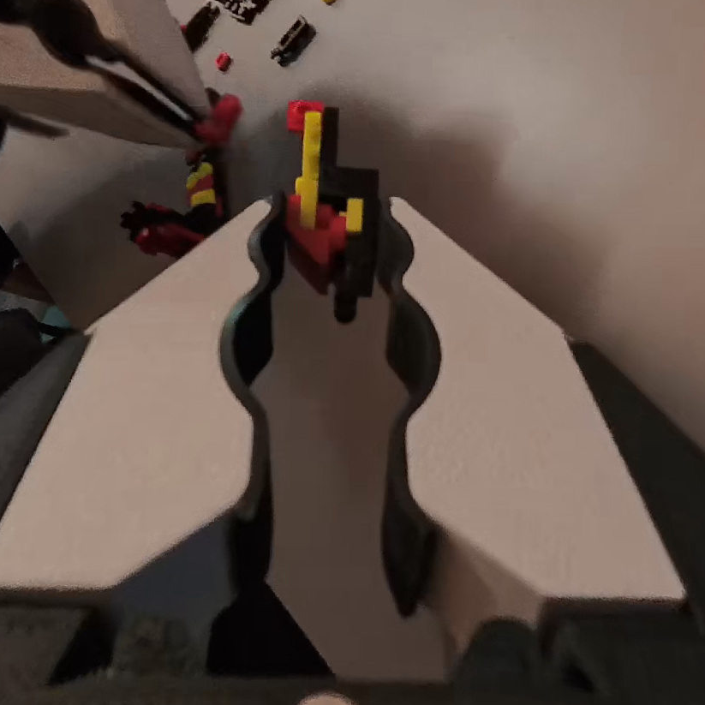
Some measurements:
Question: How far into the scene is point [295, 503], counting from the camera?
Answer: approx. 0.222 meters

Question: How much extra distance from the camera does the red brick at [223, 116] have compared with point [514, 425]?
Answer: approx. 0.079 meters

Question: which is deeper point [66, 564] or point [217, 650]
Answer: point [217, 650]

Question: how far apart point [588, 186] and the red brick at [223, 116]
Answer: approx. 0.094 meters

